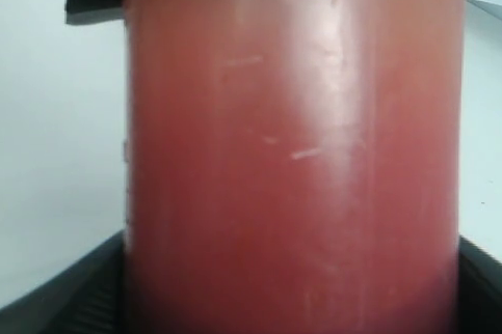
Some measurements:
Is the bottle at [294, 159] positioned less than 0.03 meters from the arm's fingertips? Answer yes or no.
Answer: no
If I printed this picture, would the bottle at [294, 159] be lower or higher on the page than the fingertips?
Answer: higher
